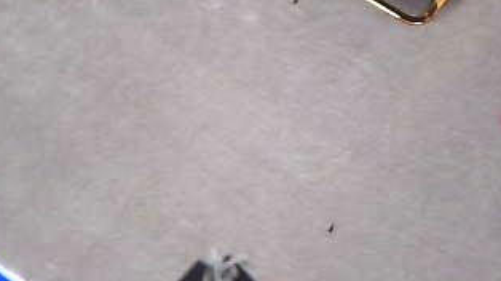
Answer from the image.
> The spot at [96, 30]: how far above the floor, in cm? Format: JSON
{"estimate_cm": 0.0}
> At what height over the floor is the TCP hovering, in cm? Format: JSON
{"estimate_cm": 27.4}
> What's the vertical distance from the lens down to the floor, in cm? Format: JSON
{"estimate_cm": 40.6}
